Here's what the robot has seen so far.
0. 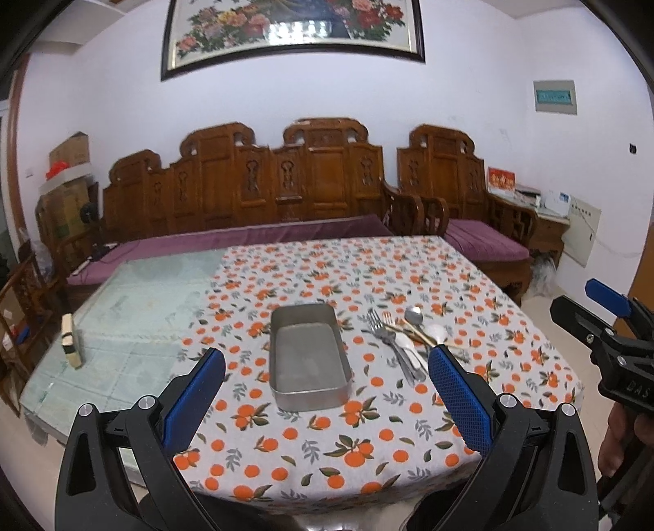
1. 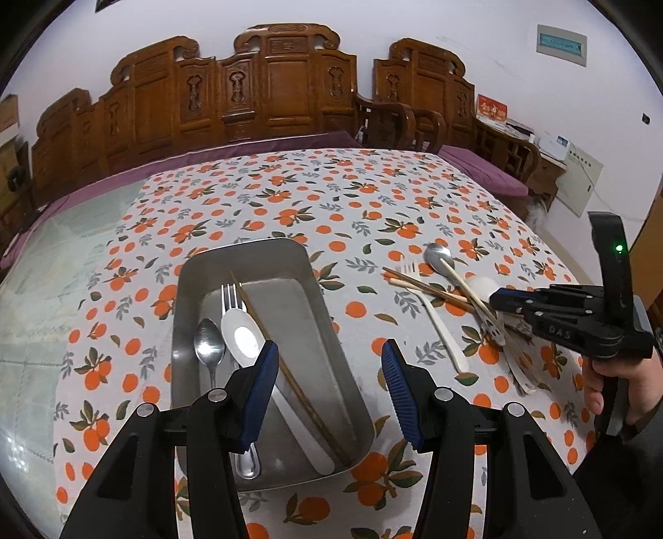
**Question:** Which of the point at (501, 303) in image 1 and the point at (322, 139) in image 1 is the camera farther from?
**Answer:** point at (322, 139) in image 1

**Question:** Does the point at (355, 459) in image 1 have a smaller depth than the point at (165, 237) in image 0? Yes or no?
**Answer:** Yes

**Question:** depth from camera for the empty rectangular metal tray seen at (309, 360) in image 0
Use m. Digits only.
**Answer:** 0.435

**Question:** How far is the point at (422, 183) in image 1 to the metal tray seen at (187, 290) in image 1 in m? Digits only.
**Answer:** 0.494

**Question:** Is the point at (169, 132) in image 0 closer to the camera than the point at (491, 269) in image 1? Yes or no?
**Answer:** No

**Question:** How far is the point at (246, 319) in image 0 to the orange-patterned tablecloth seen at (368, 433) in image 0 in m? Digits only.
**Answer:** 0.358

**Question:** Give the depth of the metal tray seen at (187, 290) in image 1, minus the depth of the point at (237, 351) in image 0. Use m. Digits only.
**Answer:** -0.242

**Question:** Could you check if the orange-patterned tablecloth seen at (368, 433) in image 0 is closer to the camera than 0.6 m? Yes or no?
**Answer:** Yes

